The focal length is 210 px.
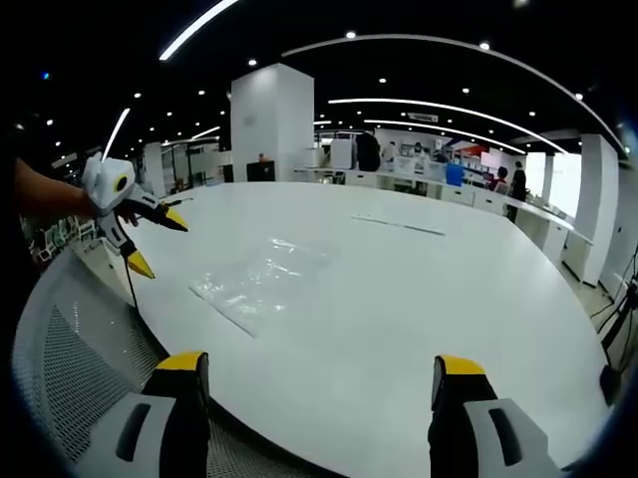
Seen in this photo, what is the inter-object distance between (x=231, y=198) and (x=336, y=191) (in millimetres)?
554

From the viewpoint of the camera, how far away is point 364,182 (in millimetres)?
2322

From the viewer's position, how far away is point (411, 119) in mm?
4307

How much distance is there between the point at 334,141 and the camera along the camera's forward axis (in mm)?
2318

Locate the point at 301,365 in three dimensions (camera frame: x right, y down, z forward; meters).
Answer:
(-0.018, 0.112, 0.193)

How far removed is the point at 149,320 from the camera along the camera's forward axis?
227 millimetres

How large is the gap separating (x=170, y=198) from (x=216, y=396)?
1616 millimetres

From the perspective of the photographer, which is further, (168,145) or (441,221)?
(168,145)

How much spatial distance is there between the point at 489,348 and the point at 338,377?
19.7cm

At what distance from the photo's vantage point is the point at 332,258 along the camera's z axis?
403mm

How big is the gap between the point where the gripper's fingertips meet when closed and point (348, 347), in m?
0.10

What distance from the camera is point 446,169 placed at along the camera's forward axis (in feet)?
6.50

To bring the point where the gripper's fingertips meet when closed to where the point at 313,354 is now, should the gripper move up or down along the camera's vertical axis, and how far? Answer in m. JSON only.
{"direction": "down", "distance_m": 0.049}

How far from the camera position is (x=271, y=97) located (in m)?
2.15

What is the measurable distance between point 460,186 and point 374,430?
248.5 cm

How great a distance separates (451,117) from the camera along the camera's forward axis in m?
3.78

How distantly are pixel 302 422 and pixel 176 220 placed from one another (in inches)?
12.42

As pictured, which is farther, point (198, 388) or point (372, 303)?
point (372, 303)

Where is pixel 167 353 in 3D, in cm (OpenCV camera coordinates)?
(-18.1, 11.6, 18.4)

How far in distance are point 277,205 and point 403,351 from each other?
72.6cm

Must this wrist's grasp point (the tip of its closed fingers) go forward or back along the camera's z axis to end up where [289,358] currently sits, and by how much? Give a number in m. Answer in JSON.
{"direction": "forward", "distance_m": 0.074}

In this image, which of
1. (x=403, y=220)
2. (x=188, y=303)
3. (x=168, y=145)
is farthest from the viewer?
(x=168, y=145)

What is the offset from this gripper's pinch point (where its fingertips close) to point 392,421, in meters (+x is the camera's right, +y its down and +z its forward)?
(0.051, 0.087, 0.004)

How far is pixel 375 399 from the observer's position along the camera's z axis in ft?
0.51

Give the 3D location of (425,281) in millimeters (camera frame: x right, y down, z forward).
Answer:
(180, 43, 324)

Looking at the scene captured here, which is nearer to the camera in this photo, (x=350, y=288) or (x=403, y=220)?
(x=350, y=288)

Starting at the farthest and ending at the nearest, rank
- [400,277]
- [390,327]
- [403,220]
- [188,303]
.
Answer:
[403,220]
[400,277]
[188,303]
[390,327]
